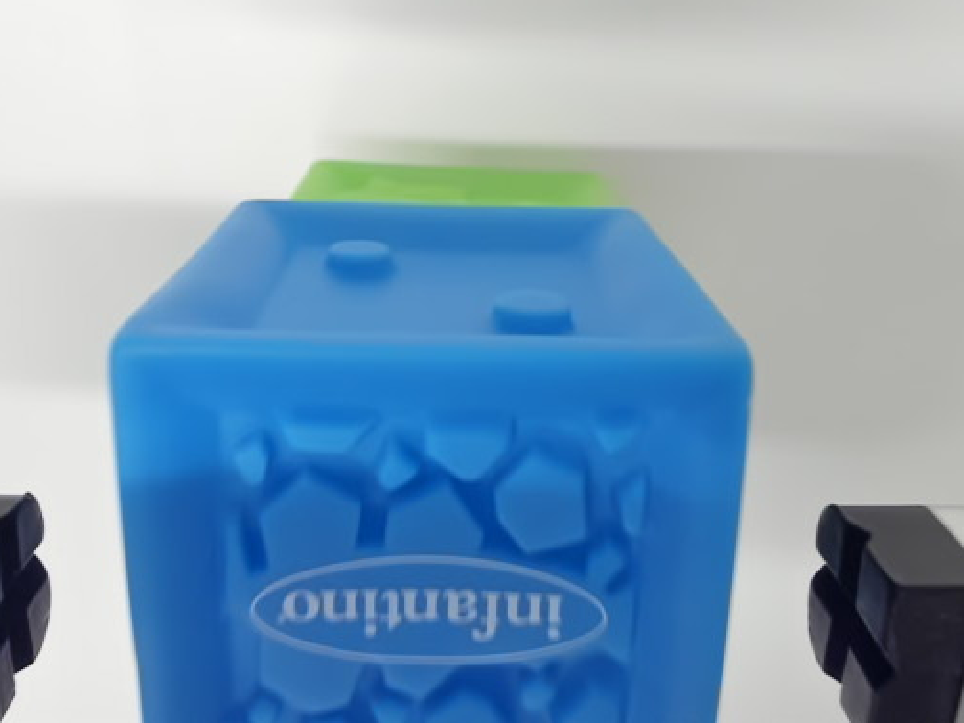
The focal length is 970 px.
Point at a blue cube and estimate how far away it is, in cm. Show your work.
Location: (432, 440)
Endpoints: (119, 465), (742, 465)
Size in pixels = 742 - 119 = 623 px
Physical size ≈ 5.2 cm
Depth = focal length * physical size / size in pixels = 970 * 5.2 / 623 = 8.1 cm
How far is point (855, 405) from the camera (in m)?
0.194
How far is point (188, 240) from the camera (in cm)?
18.4
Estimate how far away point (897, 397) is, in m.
0.193
